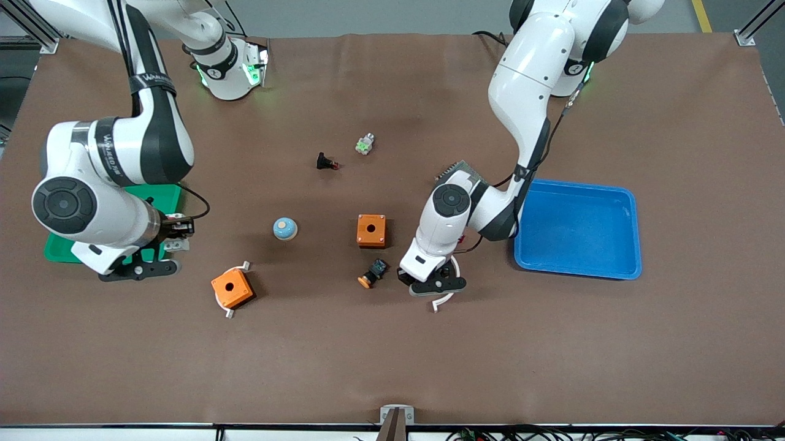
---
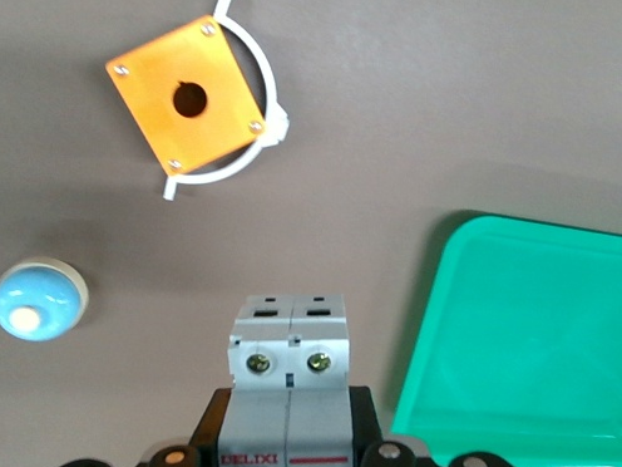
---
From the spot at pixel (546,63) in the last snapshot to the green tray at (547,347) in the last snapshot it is 27.5 centimeters.
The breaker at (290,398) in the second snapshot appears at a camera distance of 14.2 centimeters.
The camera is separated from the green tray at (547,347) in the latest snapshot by 48.2 centimeters.
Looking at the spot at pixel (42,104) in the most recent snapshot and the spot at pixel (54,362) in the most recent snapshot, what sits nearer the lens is the spot at pixel (42,104) in the most recent snapshot.
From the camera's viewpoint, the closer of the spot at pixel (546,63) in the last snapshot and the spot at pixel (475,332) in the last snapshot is the spot at pixel (546,63) in the last snapshot.
